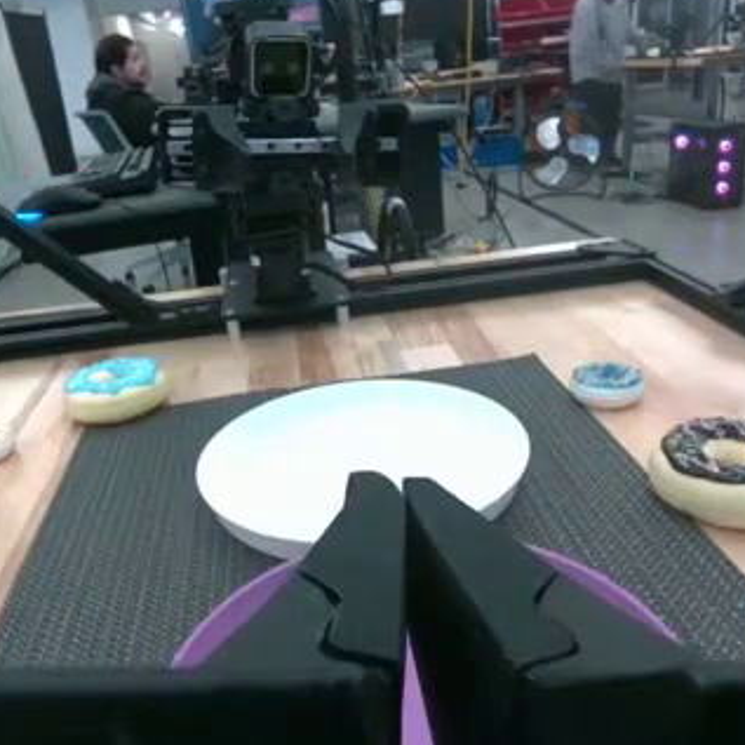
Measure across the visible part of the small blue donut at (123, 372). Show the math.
Physical span ≈ 7.1 cm
Opposite edges: (71, 376), (158, 376)
Span in pixels = 158 - 71 = 87 px
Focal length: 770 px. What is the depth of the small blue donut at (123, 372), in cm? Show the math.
Depth = focal length · physical span / span in pixels = 770 · 7.1 / 87 = 62.8 cm
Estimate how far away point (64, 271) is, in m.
0.725
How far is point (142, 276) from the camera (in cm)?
112.4
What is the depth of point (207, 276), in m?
1.148
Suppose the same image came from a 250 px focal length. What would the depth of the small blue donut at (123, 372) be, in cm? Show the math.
Depth = focal length · physical span / span in pixels = 250 · 7.1 / 87 = 20.4 cm
